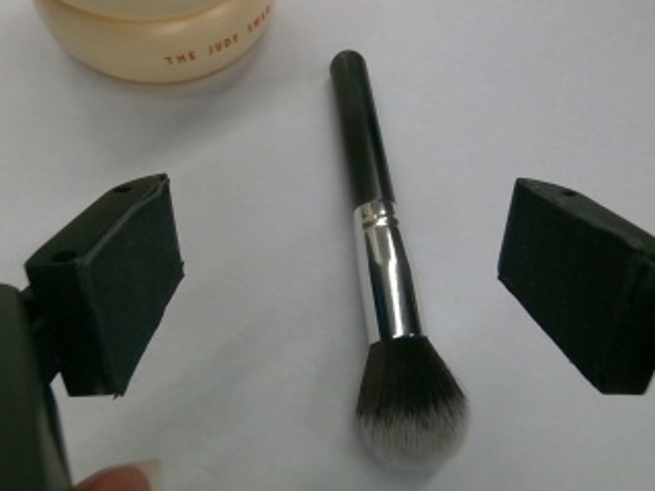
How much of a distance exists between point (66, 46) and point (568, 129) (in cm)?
22.4

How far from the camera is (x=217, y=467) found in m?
0.138

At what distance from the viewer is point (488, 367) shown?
162mm

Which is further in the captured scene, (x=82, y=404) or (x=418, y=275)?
(x=418, y=275)

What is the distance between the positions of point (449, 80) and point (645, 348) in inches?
6.61

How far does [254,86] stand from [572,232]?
15.6 centimetres

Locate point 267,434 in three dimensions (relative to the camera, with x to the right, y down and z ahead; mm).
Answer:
(-20, 62, 144)

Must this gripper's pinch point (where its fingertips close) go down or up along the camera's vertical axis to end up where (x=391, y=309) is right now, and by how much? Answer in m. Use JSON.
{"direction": "down", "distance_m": 0.026}

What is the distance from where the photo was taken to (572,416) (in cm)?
15.8

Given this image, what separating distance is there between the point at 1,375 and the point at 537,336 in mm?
166

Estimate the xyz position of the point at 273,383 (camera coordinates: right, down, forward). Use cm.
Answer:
(-1.9, 4.7, 15.0)

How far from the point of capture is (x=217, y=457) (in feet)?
0.458

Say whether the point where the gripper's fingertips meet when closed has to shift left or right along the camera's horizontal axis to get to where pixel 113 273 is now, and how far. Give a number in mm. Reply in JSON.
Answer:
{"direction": "left", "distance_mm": 39}

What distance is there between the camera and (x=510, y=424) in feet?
0.507

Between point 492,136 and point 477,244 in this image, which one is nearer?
point 477,244

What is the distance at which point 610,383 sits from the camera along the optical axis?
0.080 m

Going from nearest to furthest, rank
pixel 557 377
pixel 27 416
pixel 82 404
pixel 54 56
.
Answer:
pixel 27 416, pixel 82 404, pixel 557 377, pixel 54 56

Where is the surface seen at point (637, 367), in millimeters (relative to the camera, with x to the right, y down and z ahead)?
(54, 21, 78)

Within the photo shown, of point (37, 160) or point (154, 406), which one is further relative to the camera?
point (37, 160)

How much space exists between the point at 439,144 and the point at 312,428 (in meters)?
0.130

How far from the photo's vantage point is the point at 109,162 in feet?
0.578

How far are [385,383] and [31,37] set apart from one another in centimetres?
21.3

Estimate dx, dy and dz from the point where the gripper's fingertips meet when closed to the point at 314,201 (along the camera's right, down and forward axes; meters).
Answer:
(-0.007, -0.013, 0.072)

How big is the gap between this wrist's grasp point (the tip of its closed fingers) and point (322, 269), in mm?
63

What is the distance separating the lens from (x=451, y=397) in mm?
132

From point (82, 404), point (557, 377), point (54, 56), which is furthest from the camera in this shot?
point (54, 56)

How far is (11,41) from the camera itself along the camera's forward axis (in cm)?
19.4
